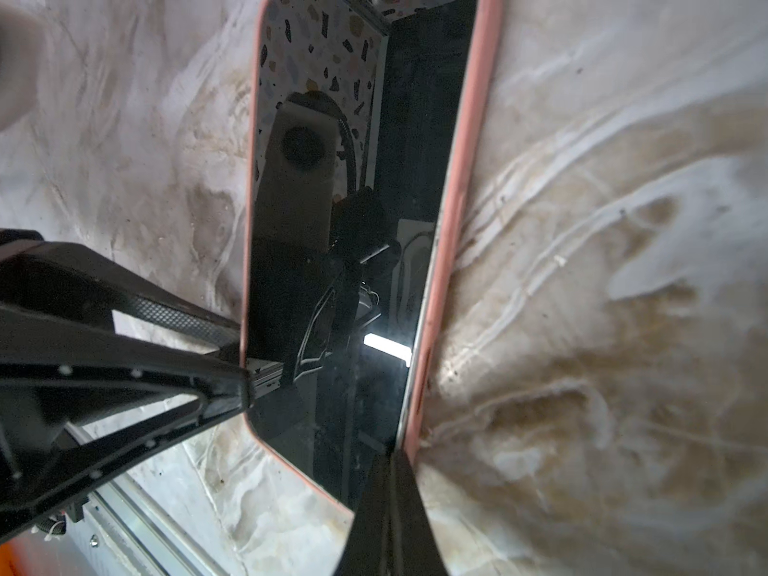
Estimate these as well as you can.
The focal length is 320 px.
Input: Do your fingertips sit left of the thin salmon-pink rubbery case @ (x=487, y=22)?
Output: yes
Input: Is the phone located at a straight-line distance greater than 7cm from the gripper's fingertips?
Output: yes
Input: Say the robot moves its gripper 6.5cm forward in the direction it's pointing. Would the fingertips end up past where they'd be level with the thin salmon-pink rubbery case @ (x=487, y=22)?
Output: yes
